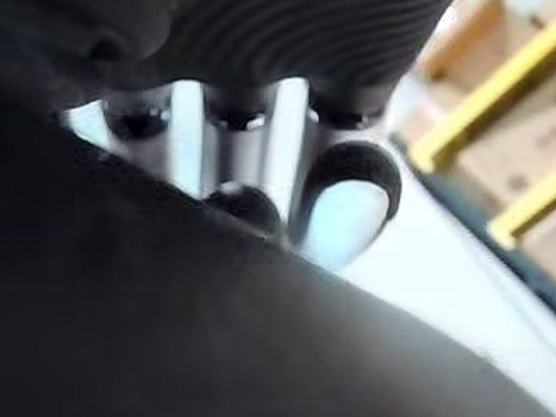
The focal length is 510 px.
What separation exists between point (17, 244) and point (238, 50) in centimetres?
3.9

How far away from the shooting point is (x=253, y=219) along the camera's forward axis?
0.122 meters

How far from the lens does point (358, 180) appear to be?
0.117m

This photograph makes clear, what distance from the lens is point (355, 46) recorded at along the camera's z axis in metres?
0.077

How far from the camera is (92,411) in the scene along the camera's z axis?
4.3 centimetres

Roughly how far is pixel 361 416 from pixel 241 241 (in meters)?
0.023

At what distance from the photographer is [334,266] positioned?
0.442ft

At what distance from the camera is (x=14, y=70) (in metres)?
0.050

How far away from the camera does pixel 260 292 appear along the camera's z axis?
5.8cm

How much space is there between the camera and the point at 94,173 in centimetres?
5.3

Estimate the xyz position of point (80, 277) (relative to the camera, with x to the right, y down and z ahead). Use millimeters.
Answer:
(-21, 7, 51)

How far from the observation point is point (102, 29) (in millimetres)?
51

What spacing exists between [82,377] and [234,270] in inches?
0.83

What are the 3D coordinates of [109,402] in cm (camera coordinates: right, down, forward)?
(-1.5, 1.8, 4.4)

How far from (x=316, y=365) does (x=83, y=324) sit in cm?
2.5

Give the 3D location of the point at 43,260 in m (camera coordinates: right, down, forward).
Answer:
(-0.025, 0.005, 0.050)

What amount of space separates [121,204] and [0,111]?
15 millimetres
